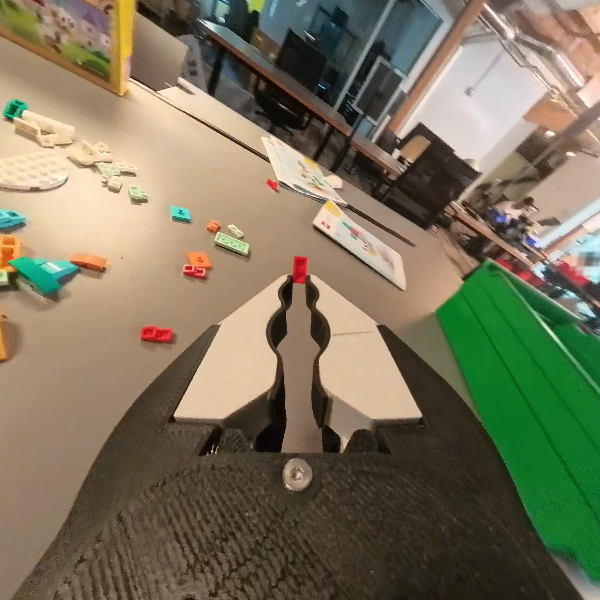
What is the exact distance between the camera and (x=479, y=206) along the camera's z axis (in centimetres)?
492.8

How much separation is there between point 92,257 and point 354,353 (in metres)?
0.181

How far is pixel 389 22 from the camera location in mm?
4456

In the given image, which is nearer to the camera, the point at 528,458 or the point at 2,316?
the point at 2,316

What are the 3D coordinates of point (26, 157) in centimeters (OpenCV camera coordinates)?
(-20.8, -10.9, 19.2)

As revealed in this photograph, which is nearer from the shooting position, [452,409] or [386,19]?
[452,409]

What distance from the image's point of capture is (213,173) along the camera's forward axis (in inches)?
12.80

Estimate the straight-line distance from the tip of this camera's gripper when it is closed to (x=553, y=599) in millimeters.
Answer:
135

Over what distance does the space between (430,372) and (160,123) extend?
43.4cm

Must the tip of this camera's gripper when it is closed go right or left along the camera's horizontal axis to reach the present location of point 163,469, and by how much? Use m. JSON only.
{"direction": "left", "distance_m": 0.029}

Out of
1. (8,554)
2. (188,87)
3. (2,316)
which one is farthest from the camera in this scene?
(188,87)

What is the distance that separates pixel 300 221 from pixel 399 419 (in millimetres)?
334

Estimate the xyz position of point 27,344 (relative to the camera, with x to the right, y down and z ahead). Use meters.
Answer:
(-0.135, 0.022, 0.125)

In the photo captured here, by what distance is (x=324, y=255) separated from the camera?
1.098 ft

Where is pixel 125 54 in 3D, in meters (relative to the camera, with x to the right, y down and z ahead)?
(-0.218, -0.306, 0.314)

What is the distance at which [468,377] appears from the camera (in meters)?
0.302

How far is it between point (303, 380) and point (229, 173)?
299 mm

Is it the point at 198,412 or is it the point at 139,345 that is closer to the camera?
the point at 198,412

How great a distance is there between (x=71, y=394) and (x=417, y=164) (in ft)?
7.132

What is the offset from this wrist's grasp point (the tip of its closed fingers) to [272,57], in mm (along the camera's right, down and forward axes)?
(-473, -4080, 4105)

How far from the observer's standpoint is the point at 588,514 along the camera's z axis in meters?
0.179

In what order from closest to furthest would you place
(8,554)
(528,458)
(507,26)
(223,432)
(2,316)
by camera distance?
(223,432), (8,554), (2,316), (528,458), (507,26)

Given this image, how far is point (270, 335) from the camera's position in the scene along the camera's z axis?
0.306 feet

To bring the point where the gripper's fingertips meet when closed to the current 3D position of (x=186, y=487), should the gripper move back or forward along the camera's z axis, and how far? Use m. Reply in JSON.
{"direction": "back", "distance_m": 0.105}

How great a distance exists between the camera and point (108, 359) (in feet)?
0.453

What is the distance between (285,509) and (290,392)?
138 millimetres

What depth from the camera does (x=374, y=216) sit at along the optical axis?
1.857 feet
